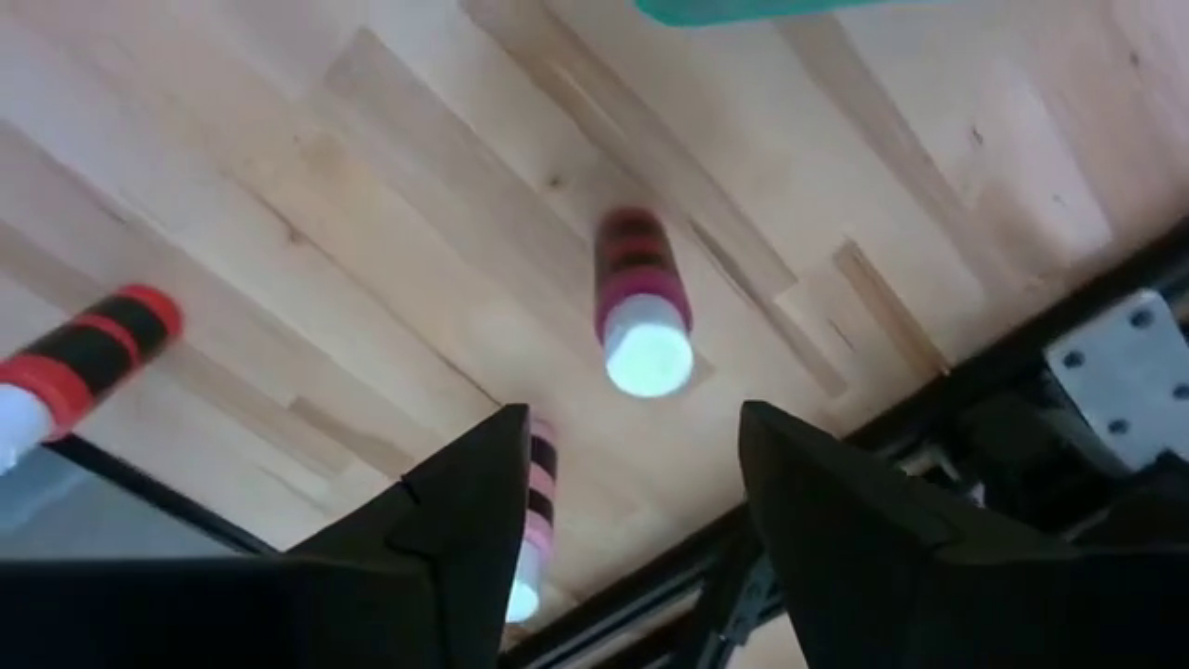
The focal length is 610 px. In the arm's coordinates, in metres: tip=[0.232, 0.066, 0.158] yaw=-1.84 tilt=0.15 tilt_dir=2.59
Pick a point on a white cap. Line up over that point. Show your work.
White cap: pixel (645, 337)
Going straight down, the gripper lands at: (633, 182)
Error right in the picture ≈ 0.003 m
Error up in the picture ≈ -0.020 m
Picture right, in the arm's axes = (cos(yaw), sin(yaw)) = (cos(-1.84), sin(-1.84)) = (-0.266, -0.964)
Picture up, in the arm's axes = (-sin(yaw), cos(yaw)) = (0.964, -0.266)
Move = error right · picture right + error up · picture up = 0.003 · (-0.266, -0.964) + (-0.020) · (0.964, -0.266) = (-0.020, 0.002) m
Target = tip + move = (0.232, 0.066) + (-0.020, 0.002) = (0.212, 0.068) m
Length of the move = √((-0.020)² + 0.002²) = 0.02010 m
Lined up already (within 0.02 m)? 0.02010 ≥ 0.02, so no
